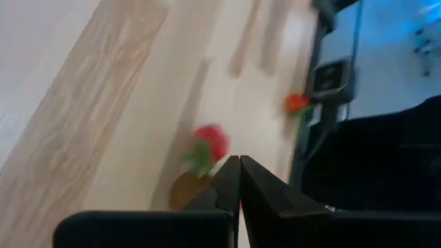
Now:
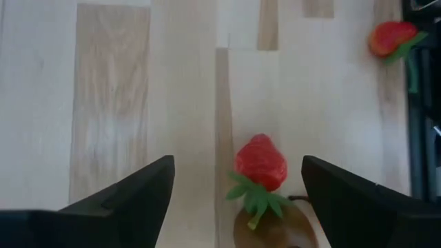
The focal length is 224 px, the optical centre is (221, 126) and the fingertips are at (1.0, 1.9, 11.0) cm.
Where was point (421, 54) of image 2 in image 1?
[307, 122]
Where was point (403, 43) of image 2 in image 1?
[301, 108]
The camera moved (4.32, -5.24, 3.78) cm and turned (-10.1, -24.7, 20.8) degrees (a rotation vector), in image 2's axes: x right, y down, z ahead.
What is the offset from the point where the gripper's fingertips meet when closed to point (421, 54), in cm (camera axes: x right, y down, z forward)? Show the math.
In image 1: (307, 122)
Lens distortion: small
Corrected for the turn = (307, 122) rotated by (10.1, 24.7, -20.8) degrees = (435, 10)
Disparity in y = 10 − 54 = -44 px
Pixels from centre = 10 − 126 = -116 px
Depth = (focal length × move down − pixels from centre × move ahead) ÷ disparity = (224 × (-5.24) − (-116) × 3.78) ÷ (-44) = (-1173.76 − (-438.48)) ÷ (-44) = -735.28 ÷ (-44) = 16.7 cm
Right of the camera ≈ 15.1 cm
Down from the camera ≈ -5.4 cm
From the fingertips = (right, down, depth) − fingertips = (15.1, -5.4, 16.7) − (1.0, 1.9, 11.0) = (14.1, -7.3, 5.7) cm
Between the fingers? no
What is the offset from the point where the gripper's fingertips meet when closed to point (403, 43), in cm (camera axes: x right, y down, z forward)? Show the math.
In image 1: (301, 108)
Lens distortion: small
Corrected for the turn = (301, 108) rotated by (10.1, 24.7, -20.8) degrees = (419, -4)
Disparity in y = -4 − 43 = -47 px
Pixels from centre = -4 − 126 = -130 px
Depth = (focal length × move down − pixels from centre × move ahead) ÷ disparity = (224 × (-5.24) − (-130) × 3.78) ÷ (-47) = (-1173.76 − (-491.4)) ÷ (-47) = -682.36 ÷ (-47) = 14.5 cm
Right of the camera ≈ 12.0 cm
Down from the camera ≈ -5.4 cm
From the fingertips = (right, down, depth) − fingertips = (12.0, -5.4, 14.5) − (1.0, 1.9, 11.0) = (11.0, -7.3, 3.5) cm
Between the fingers? no
